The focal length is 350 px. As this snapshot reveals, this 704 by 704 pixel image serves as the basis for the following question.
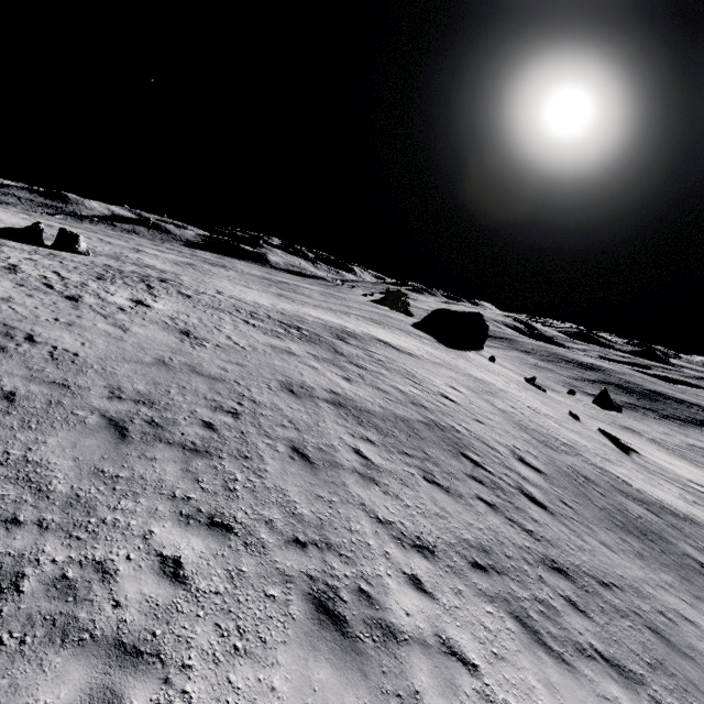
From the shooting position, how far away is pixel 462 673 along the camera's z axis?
5090 millimetres

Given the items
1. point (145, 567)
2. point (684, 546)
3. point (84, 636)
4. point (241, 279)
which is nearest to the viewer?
point (84, 636)

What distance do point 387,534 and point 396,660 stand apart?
2485mm

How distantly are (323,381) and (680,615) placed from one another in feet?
41.5

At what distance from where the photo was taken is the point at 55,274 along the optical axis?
1848cm

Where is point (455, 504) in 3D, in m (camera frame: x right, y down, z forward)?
(2.84, 4.16, 9.61)

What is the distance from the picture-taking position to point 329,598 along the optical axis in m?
5.40

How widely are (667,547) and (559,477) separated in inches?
149

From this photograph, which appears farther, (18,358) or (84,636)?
(18,358)

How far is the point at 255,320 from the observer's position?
2227 centimetres

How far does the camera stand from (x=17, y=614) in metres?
3.91

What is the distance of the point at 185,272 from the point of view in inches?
1902

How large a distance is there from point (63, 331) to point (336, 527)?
10.9 m

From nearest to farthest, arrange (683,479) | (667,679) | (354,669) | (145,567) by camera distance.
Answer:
(354,669) → (145,567) → (667,679) → (683,479)

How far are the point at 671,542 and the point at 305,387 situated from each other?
48.4 ft

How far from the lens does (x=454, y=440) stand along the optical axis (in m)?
13.7

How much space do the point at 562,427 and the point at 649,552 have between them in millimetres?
14726

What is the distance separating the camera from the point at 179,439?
310 inches

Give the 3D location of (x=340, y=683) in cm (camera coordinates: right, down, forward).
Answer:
(-14, 411, 436)

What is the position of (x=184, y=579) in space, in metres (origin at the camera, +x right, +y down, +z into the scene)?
(-2.34, 3.17, 4.91)

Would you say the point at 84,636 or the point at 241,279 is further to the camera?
the point at 241,279

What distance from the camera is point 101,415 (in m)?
7.85

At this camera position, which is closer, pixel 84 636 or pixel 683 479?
pixel 84 636
